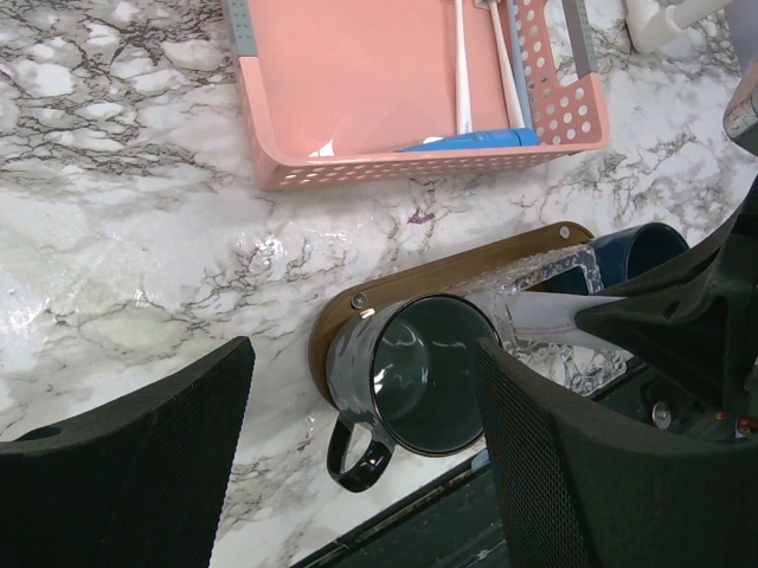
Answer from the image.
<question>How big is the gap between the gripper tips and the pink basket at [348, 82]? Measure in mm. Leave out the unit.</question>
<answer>295</answer>
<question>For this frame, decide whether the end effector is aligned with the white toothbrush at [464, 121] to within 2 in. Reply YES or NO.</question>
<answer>NO</answer>
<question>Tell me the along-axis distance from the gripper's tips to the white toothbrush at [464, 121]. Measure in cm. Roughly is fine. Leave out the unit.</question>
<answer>30</answer>
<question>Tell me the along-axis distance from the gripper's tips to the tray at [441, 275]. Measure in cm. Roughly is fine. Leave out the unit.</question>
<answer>16</answer>
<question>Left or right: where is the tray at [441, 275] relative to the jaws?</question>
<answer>right</answer>
